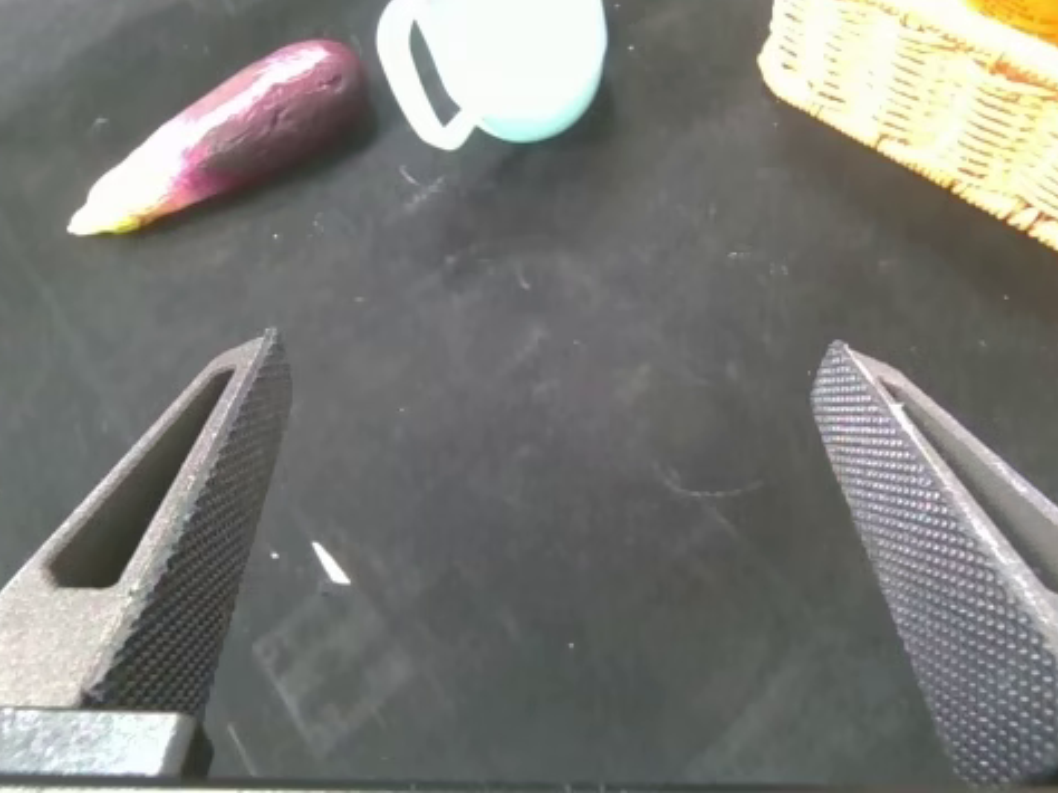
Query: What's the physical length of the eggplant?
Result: 16.1cm
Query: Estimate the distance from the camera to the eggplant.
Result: 33.0cm
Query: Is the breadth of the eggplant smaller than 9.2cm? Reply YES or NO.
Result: YES
